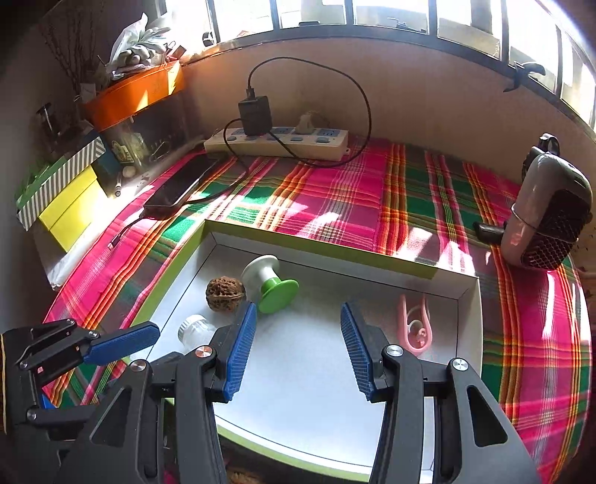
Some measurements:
true distance the spot at pixel (385,96) to the spot at pixel (169,72): 42.6 cm.
range to the spot at pixel (359,77): 30.1 cm.
range offset the spot at pixel (124,109) behind the spot at pixel (336,396): 14.5 cm.
